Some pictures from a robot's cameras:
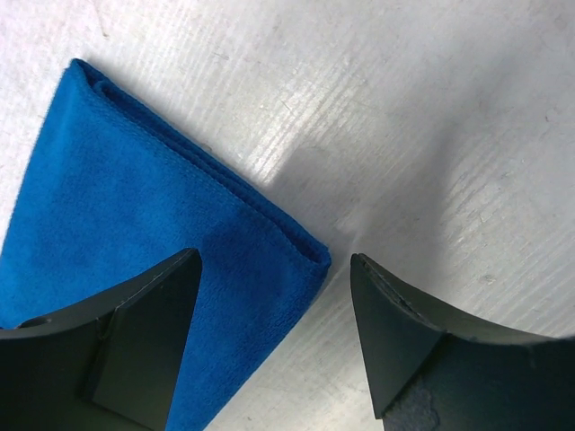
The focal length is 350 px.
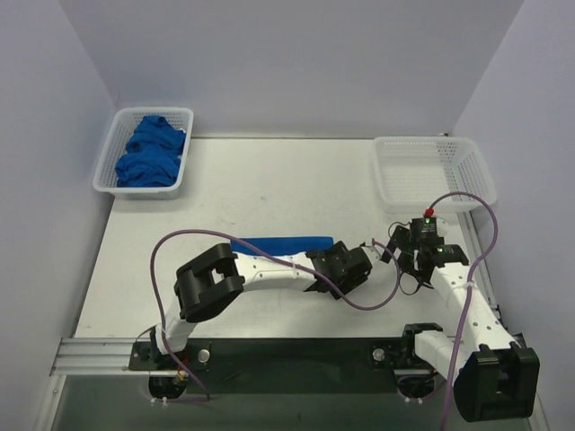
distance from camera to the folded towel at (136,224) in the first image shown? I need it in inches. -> 6.6
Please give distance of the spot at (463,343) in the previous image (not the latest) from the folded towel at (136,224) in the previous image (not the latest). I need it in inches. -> 6.0
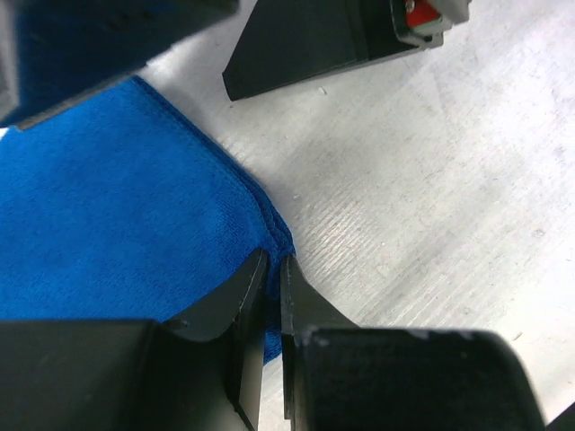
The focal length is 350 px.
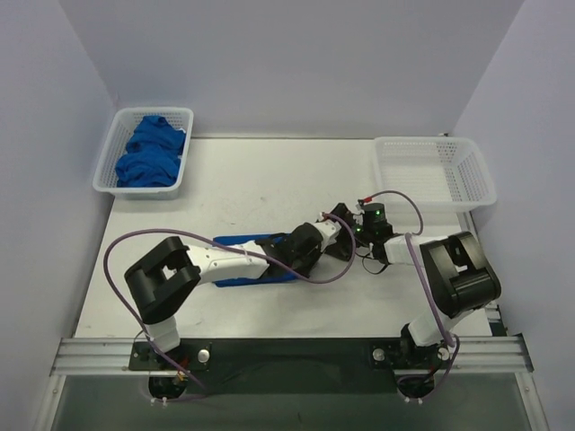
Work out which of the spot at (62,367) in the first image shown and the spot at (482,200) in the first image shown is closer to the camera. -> spot at (62,367) in the first image shown
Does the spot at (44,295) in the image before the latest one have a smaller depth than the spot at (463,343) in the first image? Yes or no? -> No.
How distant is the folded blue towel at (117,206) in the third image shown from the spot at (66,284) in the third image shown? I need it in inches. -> 1.8
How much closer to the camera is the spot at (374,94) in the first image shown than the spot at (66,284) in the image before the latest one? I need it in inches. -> 1.2
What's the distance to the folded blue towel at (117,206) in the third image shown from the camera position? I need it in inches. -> 6.4
